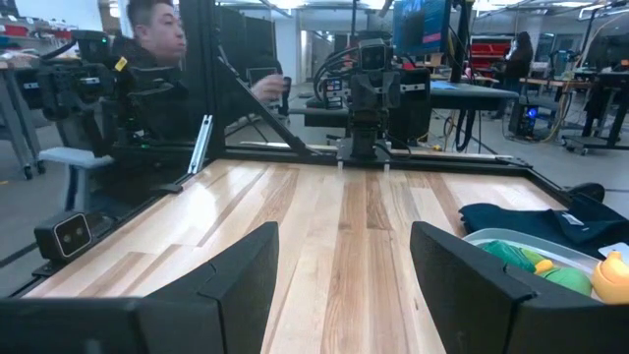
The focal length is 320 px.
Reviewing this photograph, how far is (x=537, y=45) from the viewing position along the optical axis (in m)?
4.487

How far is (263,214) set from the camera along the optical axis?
1.704ft

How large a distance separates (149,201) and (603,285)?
2.000ft

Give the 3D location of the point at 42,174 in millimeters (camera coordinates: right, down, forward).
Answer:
(-2397, -42, 2778)

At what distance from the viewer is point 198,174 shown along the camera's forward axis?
0.690 m

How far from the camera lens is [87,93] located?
2.001 ft

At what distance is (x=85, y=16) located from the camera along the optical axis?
351.4cm

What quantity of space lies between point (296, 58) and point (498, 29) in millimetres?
2969

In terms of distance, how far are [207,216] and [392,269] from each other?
0.297m

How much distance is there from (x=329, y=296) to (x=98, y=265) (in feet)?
0.934

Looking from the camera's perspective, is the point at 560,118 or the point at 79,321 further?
the point at 560,118

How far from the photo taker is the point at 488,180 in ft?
2.285

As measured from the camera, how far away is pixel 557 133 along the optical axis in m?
4.607

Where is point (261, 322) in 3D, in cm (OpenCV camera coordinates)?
(-1.4, 3.8, 8.5)

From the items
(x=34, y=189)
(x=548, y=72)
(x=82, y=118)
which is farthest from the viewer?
(x=548, y=72)

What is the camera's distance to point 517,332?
0.058 m

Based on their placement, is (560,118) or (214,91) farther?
(560,118)
